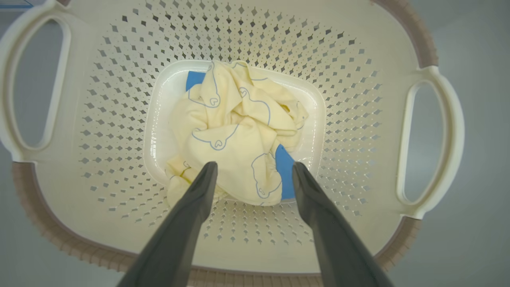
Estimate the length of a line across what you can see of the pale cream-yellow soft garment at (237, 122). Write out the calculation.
Real span ≈ 16.9 cm
Endpoints: (237, 61), (237, 199)
Span in pixels = 199 − 61 = 138 px
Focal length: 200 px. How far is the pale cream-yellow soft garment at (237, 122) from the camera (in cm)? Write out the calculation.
Distance from the camera = focal length × real span ÷ span in pixels = 200 × 16.9 ÷ 138 = 24.5 cm
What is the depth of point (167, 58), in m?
0.247
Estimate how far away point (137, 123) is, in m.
0.247
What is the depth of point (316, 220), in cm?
7.5
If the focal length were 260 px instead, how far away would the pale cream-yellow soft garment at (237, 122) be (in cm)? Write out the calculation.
Distance from the camera = focal length × real span ÷ span in pixels = 260 × 16.9 ÷ 138 = 31.8 cm
